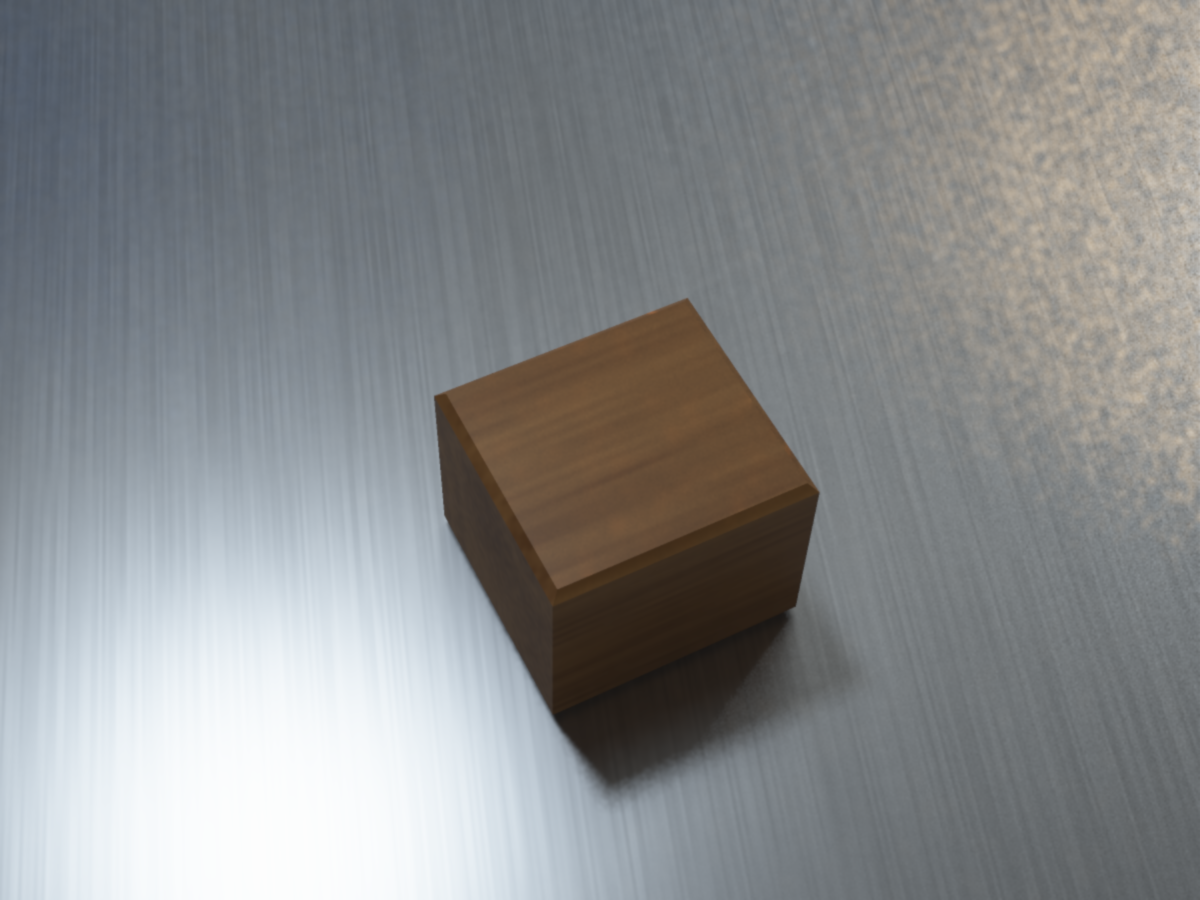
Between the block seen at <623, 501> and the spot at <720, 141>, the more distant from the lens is the spot at <720, 141>.
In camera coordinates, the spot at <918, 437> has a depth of 306mm.
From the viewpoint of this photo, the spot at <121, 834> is 265mm away.
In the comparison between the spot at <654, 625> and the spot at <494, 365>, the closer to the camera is the spot at <654, 625>.
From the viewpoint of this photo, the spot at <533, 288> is 322mm away.
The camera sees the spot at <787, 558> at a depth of 272mm.
